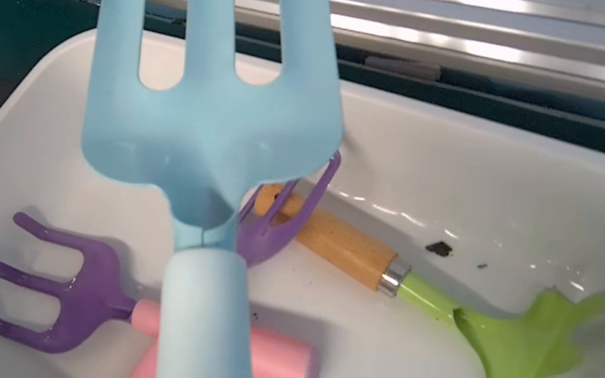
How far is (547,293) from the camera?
0.862ft

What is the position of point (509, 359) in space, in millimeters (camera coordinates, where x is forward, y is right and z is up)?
(259, 92, -75)

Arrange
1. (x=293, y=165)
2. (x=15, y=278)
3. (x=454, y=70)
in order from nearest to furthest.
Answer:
(x=293, y=165) → (x=15, y=278) → (x=454, y=70)

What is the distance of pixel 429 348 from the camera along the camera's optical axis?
0.270 meters

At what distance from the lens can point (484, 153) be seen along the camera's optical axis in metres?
0.248

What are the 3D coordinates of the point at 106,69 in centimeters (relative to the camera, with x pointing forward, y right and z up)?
(12.9, -5.4, 3.1)

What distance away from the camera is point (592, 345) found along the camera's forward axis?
0.835 ft

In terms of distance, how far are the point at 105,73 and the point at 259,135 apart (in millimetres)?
45

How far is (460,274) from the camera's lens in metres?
0.282

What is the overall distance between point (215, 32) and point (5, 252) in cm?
22.1

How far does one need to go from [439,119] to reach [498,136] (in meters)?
0.024

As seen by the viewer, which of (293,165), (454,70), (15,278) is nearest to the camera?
(293,165)

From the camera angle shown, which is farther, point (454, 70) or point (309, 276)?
point (454, 70)

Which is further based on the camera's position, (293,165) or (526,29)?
(526,29)

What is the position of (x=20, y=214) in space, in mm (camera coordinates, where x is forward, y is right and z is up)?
(282, -178, -14)

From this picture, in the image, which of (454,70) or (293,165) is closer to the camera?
(293,165)

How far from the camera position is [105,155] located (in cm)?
12.0

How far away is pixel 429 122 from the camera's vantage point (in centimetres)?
25.0

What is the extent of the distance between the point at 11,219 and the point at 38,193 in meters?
0.023

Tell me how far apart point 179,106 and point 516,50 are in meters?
0.212

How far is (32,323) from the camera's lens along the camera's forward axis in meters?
0.276

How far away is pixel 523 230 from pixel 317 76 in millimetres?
162

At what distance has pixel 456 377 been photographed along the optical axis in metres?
0.263
